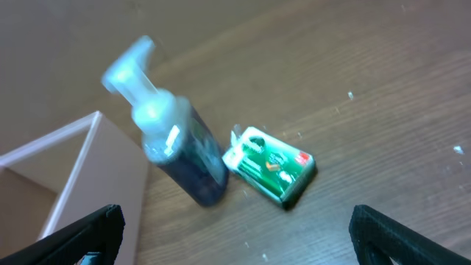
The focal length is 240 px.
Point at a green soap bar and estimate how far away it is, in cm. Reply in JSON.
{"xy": [274, 165], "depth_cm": 23.6}
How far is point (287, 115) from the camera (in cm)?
31.1
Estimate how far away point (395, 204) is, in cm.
19.8
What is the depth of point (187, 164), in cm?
22.0
